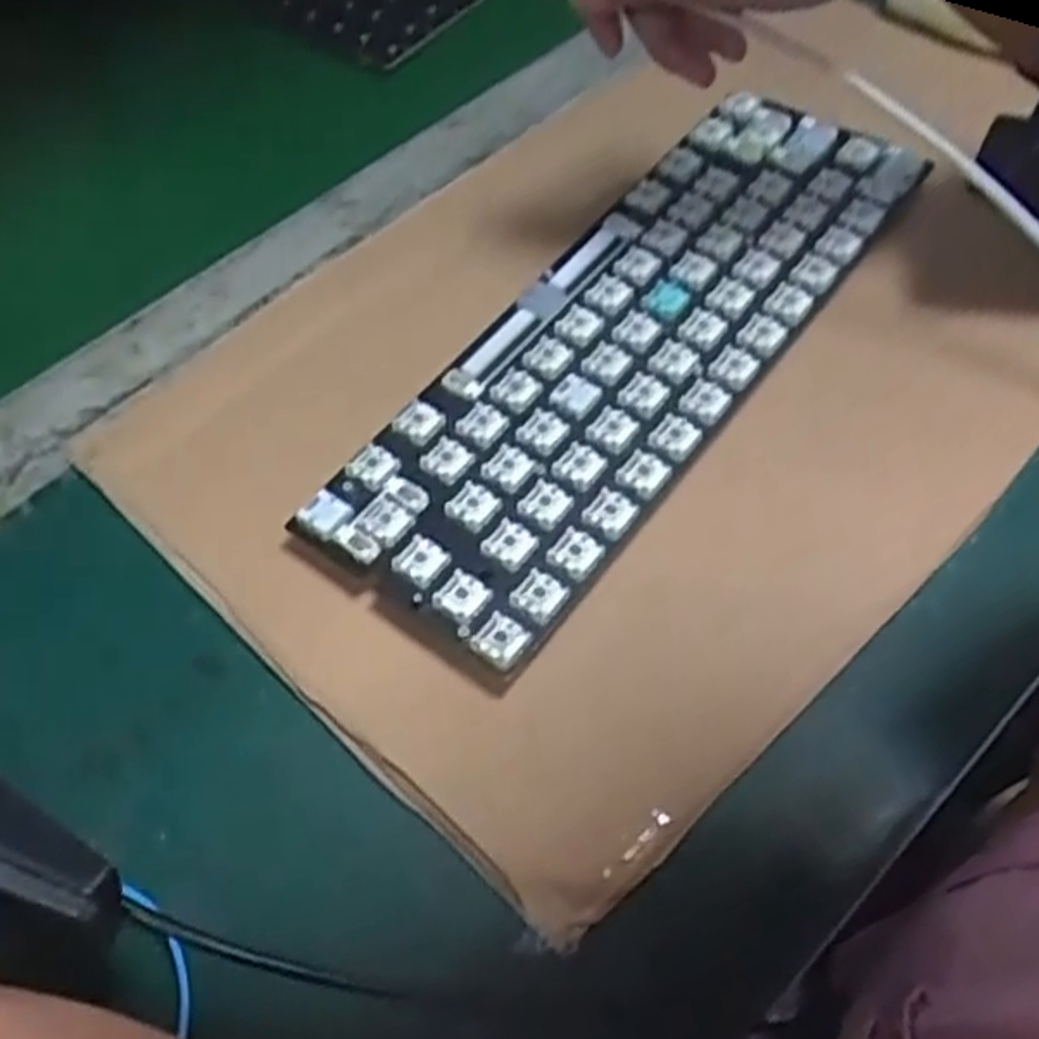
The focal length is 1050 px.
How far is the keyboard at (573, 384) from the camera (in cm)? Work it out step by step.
Edge pixels: (872, 135), (406, 605)
Physical size ≈ 24.3 cm
Size in pixels = √((872 − 406)² + (605 − 135)²) = 662 px
Depth = focal length × physical size ÷ size in pixels = 1050 × 24.3 ÷ 662 = 38.5 cm
